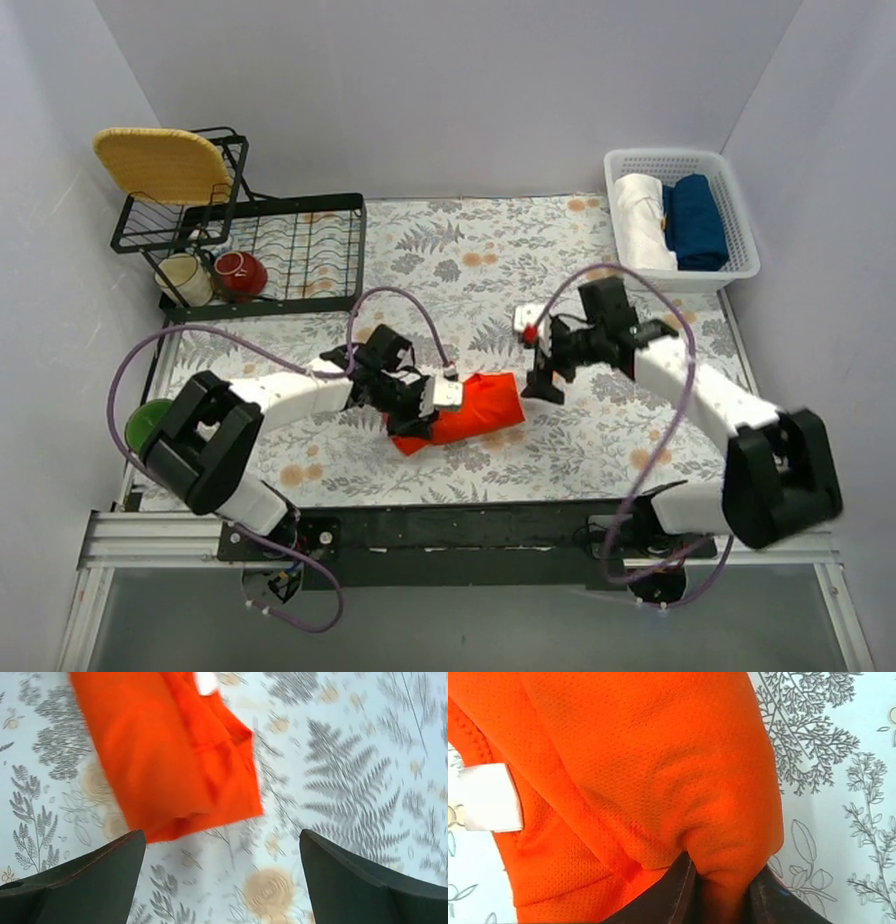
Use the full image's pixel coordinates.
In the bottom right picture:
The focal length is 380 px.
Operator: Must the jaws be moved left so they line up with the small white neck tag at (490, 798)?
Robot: Yes
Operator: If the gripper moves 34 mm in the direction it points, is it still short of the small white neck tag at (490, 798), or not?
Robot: No
